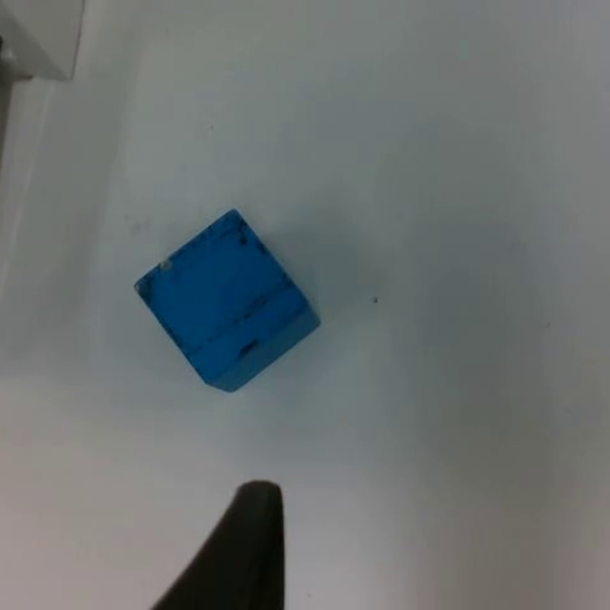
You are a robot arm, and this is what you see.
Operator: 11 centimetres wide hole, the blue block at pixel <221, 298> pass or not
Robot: yes
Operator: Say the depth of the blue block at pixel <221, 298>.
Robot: The depth is 289 millimetres.
